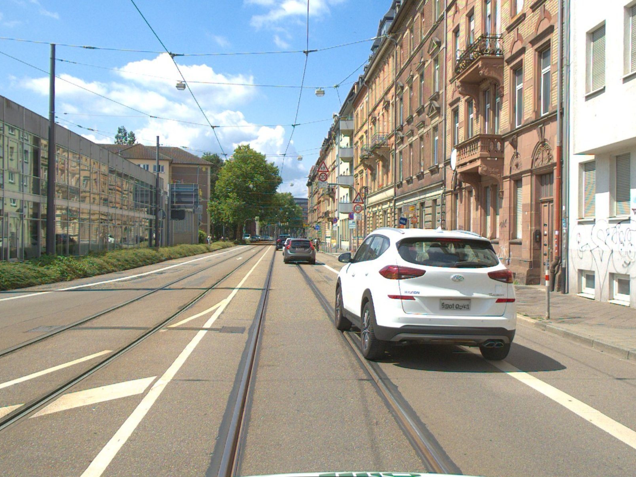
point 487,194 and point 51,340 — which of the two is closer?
point 51,340

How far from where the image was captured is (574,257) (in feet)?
55.2

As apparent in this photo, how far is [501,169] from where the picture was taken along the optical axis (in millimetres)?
22328

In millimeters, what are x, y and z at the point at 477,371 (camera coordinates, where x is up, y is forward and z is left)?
(-1486, 7509, -1885)

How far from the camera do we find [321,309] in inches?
536

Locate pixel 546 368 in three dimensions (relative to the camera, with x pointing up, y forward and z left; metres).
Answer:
(-1.50, 7.70, -2.77)

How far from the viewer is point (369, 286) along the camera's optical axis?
836 cm

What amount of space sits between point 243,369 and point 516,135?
1624 cm

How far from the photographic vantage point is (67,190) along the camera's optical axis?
122 feet

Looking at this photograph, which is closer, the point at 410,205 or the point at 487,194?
the point at 487,194

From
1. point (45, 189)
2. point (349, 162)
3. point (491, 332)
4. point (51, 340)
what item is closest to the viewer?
point (491, 332)

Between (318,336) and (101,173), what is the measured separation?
37.4 m

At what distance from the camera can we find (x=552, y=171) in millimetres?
18779

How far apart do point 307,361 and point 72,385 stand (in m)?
2.76

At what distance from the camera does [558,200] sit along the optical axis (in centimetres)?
1765

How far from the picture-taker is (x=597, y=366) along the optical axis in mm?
7994

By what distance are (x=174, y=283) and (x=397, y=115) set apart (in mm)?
25846

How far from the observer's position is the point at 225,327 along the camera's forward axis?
10719mm

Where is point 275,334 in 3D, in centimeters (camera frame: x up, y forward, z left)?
(-145, 1017, 67)

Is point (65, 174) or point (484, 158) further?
point (65, 174)

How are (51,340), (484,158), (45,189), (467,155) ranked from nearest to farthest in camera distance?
1. (51,340)
2. (484,158)
3. (467,155)
4. (45,189)

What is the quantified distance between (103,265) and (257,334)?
18.2 metres

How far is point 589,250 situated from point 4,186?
24.1m
